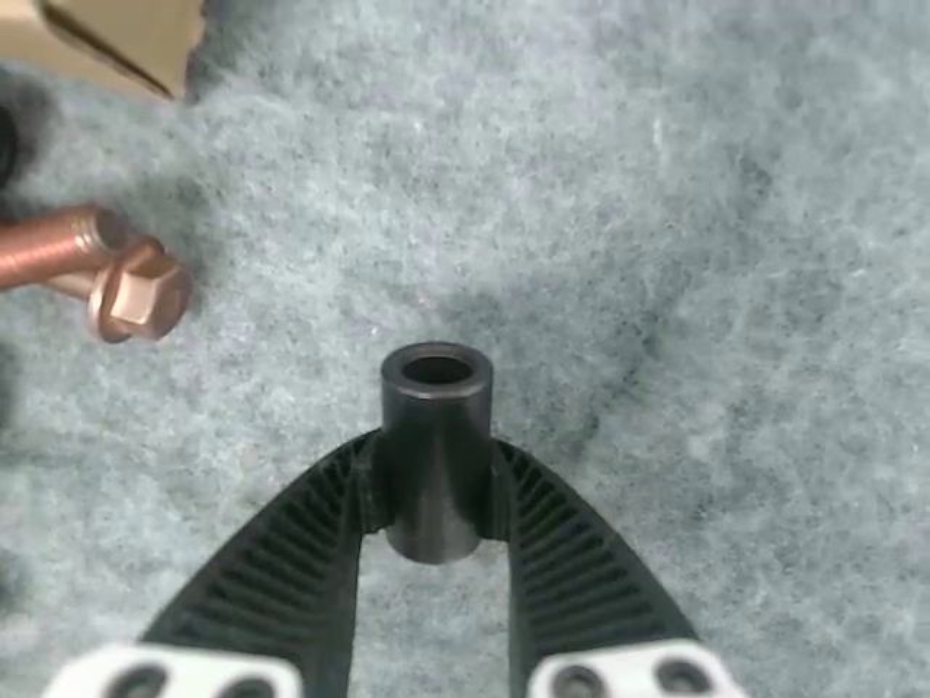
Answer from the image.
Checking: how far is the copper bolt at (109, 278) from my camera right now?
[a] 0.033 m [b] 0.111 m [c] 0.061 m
[b] 0.111 m
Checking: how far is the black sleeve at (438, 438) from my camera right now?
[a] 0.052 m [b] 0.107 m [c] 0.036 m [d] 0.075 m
[b] 0.107 m
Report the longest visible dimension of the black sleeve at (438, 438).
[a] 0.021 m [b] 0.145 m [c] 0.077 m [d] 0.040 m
[d] 0.040 m
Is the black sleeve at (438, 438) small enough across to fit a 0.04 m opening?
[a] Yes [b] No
[a] Yes
